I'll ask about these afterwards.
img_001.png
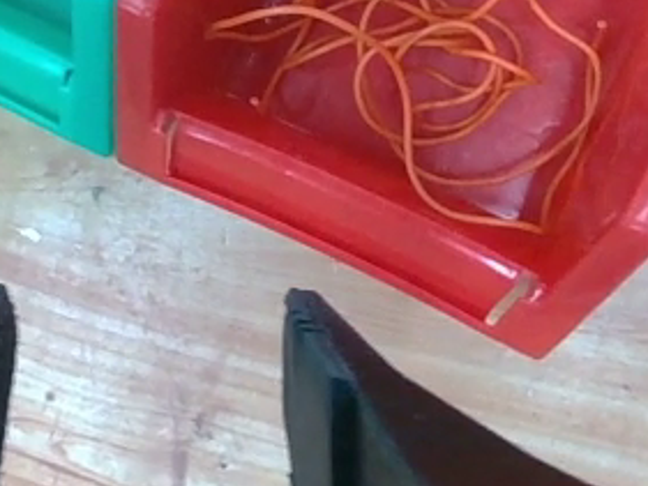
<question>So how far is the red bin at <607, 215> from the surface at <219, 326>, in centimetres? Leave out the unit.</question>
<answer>12.3</answer>
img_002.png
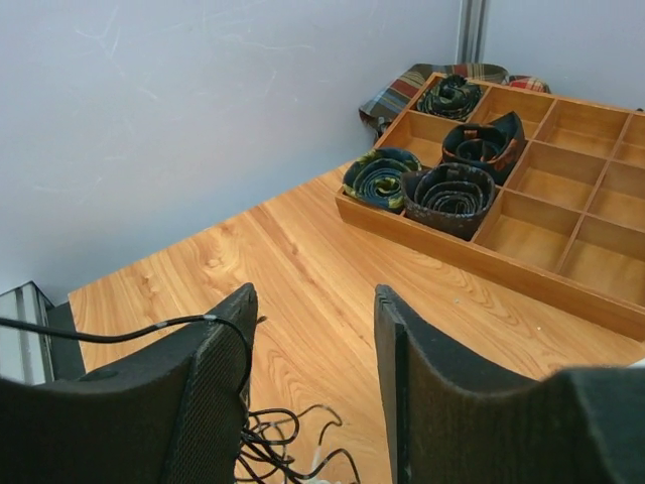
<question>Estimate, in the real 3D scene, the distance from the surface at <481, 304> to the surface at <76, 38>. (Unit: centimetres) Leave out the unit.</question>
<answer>49.1</answer>
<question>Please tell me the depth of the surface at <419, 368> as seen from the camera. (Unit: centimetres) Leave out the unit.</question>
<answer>7.8</answer>
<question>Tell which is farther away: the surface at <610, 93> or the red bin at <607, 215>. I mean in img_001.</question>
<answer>surface at <610, 93></answer>
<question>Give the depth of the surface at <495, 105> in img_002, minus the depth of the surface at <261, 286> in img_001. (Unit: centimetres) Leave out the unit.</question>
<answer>28.7</answer>
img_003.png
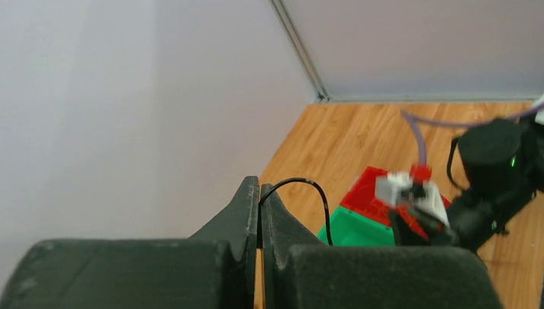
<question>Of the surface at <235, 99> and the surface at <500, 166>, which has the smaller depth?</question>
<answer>surface at <500, 166></answer>
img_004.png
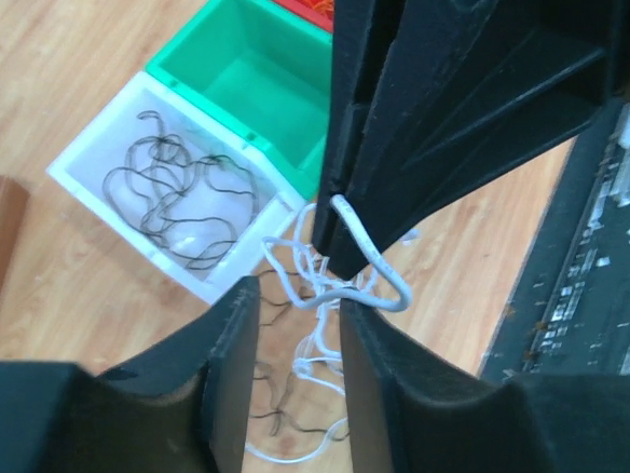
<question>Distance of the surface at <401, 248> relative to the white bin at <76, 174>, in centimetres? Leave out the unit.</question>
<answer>29.3</answer>
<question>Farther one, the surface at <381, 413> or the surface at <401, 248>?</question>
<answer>surface at <401, 248></answer>
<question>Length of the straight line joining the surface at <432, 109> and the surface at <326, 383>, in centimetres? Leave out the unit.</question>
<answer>33.0</answer>
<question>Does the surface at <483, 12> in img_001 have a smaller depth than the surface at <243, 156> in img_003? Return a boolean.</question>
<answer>True</answer>
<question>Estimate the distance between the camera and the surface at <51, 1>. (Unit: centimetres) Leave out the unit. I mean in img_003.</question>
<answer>60.0</answer>
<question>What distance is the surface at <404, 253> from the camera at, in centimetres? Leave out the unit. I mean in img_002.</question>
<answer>51.1</answer>
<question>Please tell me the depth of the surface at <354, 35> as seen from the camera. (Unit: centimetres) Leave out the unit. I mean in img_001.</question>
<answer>25.6</answer>
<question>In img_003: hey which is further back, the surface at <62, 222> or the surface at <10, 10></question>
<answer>surface at <62, 222></answer>
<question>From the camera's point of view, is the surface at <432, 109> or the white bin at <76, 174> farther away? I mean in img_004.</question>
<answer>white bin at <76, 174></answer>
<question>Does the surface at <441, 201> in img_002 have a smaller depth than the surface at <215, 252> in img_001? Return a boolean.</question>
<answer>False</answer>
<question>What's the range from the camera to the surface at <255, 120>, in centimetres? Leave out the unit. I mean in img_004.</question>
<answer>46.9</answer>
